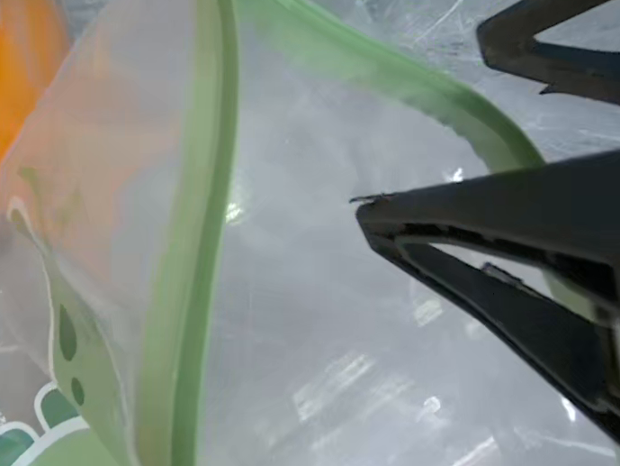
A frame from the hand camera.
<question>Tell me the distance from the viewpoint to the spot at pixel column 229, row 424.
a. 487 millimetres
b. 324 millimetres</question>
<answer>b</answer>
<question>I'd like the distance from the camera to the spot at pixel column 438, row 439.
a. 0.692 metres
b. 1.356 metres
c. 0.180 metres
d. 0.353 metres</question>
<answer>d</answer>
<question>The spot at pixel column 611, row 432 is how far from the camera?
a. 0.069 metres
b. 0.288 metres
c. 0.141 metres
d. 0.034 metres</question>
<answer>c</answer>
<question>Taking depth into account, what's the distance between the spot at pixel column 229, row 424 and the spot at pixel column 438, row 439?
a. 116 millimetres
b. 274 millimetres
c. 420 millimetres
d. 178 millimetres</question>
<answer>a</answer>
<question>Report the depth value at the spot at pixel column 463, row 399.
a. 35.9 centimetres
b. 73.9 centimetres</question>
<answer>a</answer>
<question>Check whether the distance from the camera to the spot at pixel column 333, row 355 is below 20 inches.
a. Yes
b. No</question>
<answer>a</answer>
